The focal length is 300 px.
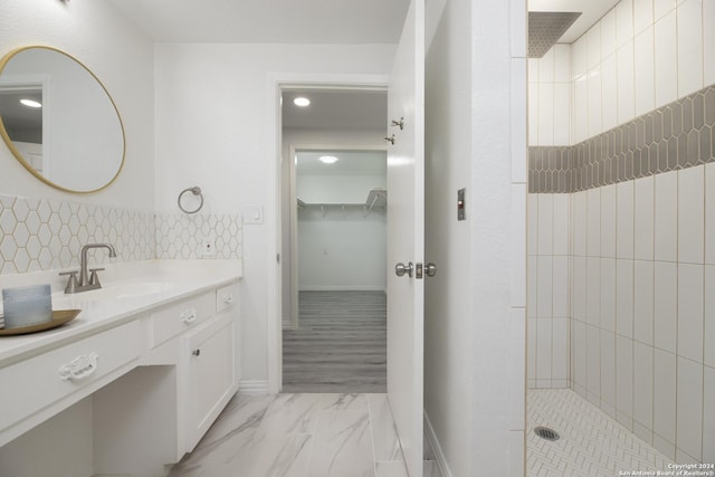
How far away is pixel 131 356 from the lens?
3.34 ft

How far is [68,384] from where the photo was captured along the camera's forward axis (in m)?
0.79

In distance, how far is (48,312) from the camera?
0.80 m

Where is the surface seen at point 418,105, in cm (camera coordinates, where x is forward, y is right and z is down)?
(112, 23, -49)

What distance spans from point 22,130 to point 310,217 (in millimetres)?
5302

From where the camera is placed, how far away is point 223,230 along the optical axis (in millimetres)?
2014

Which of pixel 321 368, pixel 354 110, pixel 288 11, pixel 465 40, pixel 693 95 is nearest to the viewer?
pixel 465 40

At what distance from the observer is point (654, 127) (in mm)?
1447

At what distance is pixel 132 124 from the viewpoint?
182 centimetres

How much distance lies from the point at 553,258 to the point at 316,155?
429cm

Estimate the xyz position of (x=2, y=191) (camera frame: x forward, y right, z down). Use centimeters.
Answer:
(116, -136, -18)

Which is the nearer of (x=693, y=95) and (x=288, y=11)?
(x=693, y=95)

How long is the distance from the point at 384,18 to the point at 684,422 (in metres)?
2.48

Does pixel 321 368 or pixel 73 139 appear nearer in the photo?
pixel 73 139

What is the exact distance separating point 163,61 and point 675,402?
3.37 meters

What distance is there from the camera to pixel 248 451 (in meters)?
1.45

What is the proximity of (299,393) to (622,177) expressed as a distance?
2303 millimetres

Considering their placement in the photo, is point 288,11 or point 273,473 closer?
point 273,473

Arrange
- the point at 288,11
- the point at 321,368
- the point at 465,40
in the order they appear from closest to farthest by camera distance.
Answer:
the point at 465,40
the point at 288,11
the point at 321,368

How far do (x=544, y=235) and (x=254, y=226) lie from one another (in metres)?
1.93

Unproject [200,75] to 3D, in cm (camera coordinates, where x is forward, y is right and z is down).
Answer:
(202, -105, -109)

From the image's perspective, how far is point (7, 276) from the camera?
1.14m

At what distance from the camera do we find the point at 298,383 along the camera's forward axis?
7.10ft
